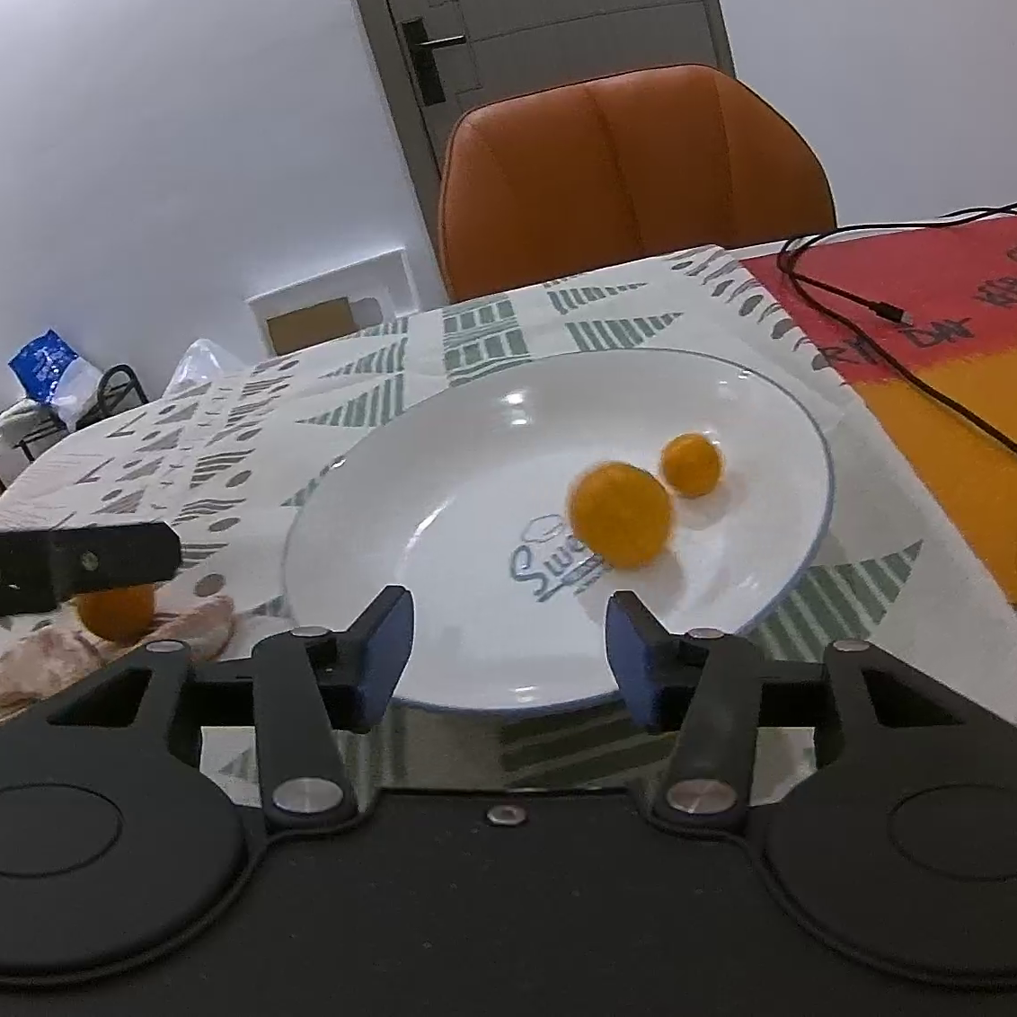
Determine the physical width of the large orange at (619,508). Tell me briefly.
Around 4 centimeters across.

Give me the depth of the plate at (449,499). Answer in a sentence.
I'd say 31 centimeters.

